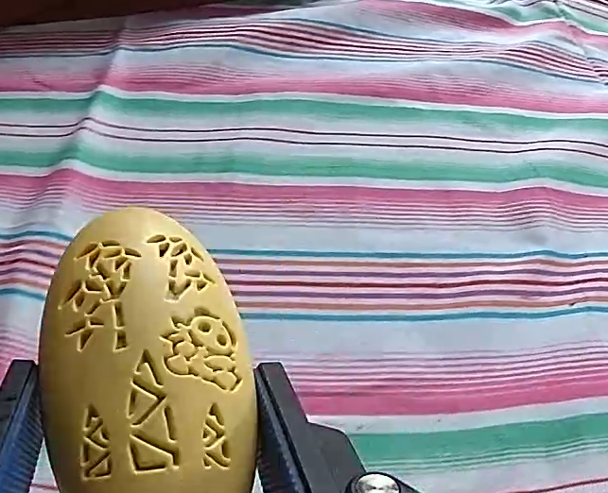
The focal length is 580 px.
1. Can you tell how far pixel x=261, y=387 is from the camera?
11.1cm
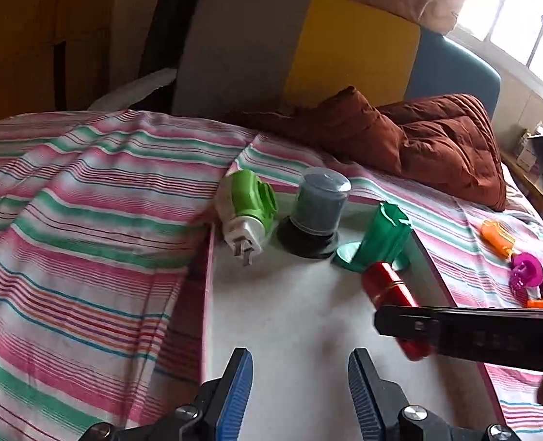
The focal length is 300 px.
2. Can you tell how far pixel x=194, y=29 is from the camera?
85.3cm
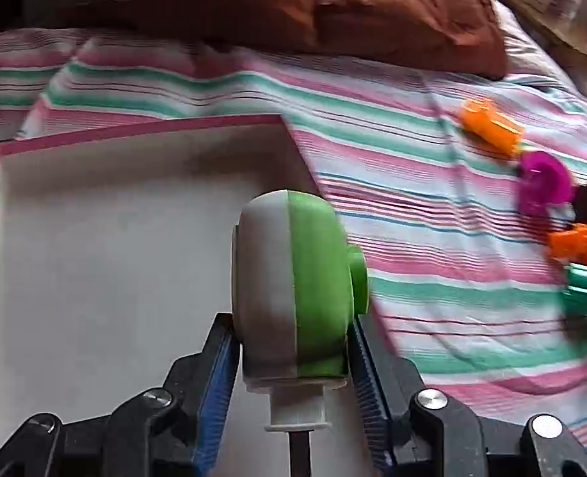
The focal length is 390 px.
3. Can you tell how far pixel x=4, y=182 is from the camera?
19.1cm
